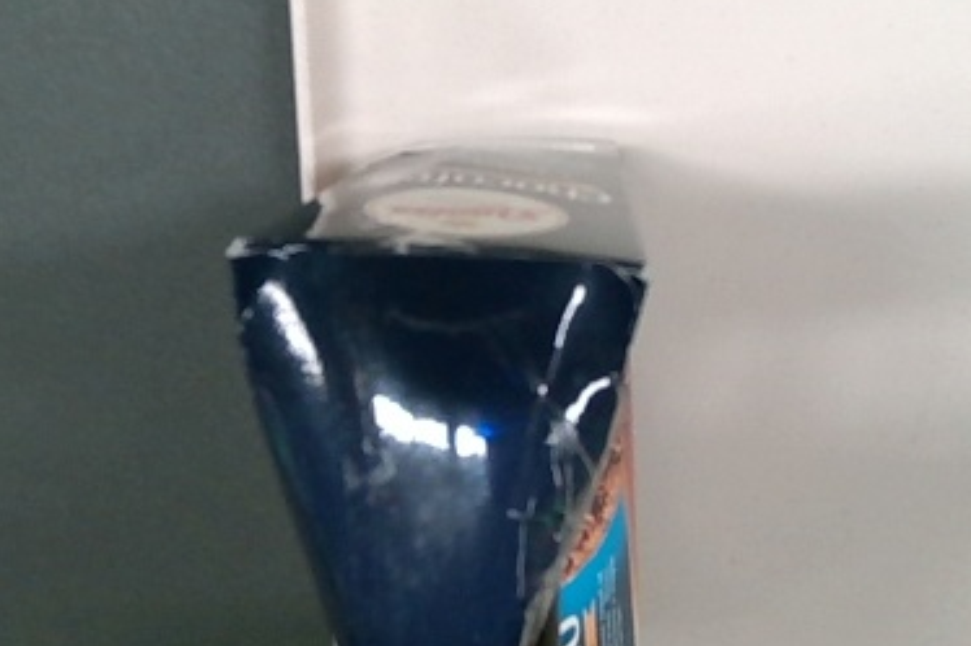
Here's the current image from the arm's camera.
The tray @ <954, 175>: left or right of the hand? right
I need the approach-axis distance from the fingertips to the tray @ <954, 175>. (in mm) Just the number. 87
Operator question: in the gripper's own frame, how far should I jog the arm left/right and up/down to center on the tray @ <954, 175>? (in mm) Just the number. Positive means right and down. [111, -66]
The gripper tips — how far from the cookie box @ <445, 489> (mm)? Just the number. 75
